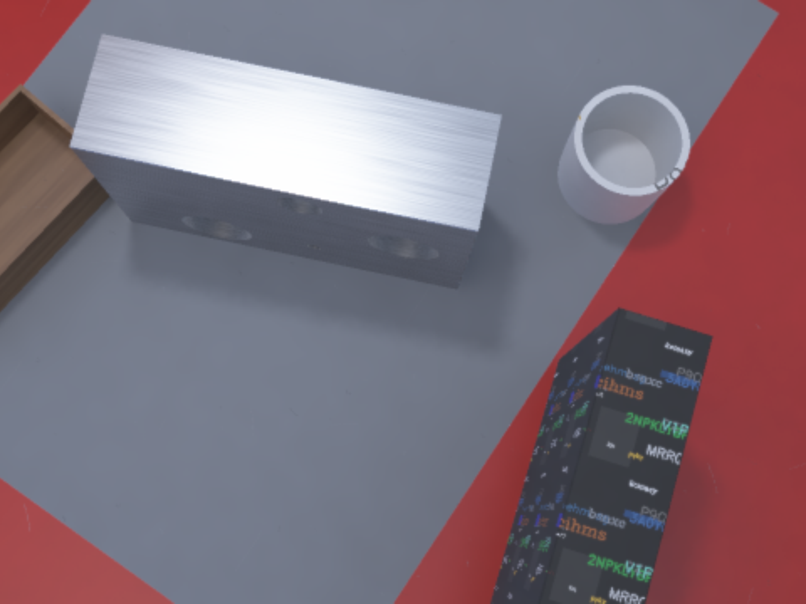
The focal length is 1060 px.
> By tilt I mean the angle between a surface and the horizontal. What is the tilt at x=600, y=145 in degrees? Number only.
0
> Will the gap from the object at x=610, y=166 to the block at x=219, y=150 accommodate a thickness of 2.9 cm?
Yes.
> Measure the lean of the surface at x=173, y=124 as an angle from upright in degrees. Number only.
90
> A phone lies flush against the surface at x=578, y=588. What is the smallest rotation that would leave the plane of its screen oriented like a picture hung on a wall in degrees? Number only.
90
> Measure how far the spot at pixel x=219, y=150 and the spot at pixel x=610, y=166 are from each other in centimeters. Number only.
25.6
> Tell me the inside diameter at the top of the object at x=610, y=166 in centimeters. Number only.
5.7
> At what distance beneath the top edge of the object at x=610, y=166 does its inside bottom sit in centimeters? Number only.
5.5
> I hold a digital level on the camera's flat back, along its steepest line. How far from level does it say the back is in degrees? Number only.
12
